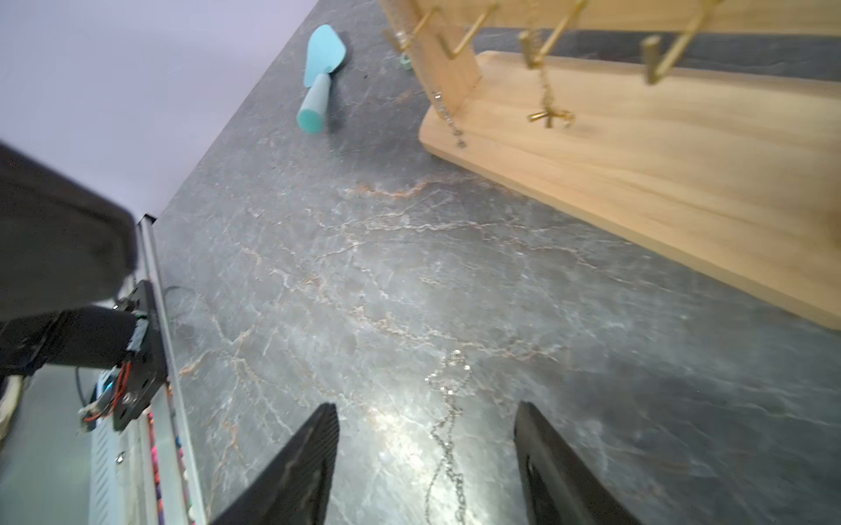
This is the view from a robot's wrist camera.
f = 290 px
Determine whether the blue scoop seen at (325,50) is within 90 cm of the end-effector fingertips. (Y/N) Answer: Y
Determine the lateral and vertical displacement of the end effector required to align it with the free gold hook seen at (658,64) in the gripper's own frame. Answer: right 6 cm, up 10 cm
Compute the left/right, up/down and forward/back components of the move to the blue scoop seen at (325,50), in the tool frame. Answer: left 13 cm, up 14 cm, forward 40 cm
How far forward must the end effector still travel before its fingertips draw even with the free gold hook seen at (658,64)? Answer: 3 cm
